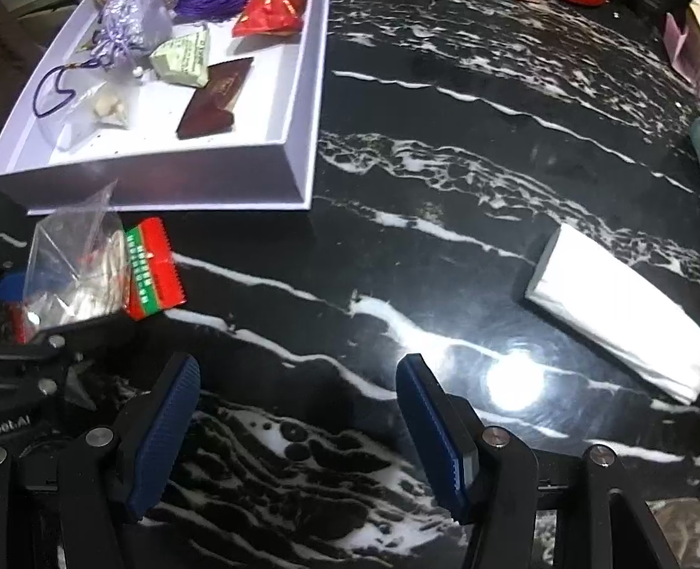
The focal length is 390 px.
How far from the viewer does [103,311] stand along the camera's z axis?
164 mm

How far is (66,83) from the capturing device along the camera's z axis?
7.54 inches

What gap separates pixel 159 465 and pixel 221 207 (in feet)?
0.512

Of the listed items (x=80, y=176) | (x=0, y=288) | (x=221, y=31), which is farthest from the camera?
(x=221, y=31)

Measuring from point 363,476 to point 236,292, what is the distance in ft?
0.369

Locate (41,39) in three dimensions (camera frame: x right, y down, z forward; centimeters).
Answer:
(-82.9, -67.1, 64.4)

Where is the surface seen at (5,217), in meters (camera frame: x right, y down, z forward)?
(-0.280, -0.050, 0.220)

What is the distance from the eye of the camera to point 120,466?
66mm

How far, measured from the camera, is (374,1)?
25.3cm

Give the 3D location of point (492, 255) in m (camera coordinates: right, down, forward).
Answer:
(0.075, -0.014, 0.192)

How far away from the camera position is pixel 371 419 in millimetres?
174

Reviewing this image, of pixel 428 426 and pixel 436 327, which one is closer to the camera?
pixel 428 426

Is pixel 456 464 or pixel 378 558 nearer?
pixel 456 464

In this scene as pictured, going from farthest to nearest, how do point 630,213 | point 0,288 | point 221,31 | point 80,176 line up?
point 221,31, point 630,213, point 80,176, point 0,288

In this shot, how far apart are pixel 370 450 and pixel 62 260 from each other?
0.603 ft

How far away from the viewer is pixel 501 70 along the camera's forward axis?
8.90 inches

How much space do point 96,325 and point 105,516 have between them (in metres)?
0.121

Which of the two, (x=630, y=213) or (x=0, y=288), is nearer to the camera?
(x=0, y=288)

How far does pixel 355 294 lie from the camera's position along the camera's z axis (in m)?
0.191

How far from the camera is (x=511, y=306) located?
0.605ft

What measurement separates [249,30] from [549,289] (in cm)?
24.4

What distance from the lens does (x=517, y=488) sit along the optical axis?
0.215 feet

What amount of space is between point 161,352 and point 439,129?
0.668ft
